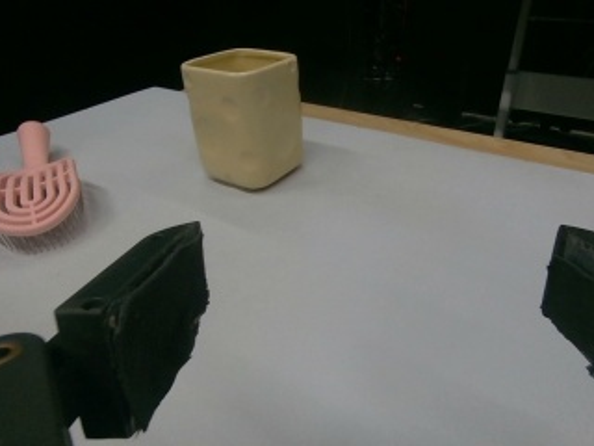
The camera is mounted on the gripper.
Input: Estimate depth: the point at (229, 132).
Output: About 352 mm from the camera.
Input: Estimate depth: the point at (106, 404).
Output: About 66 mm from the camera.
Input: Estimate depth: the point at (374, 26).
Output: About 1624 mm from the camera.
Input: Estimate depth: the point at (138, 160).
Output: About 464 mm from the camera.
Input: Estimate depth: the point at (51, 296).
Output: About 291 mm from the camera.
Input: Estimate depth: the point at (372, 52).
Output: About 1701 mm from the camera.
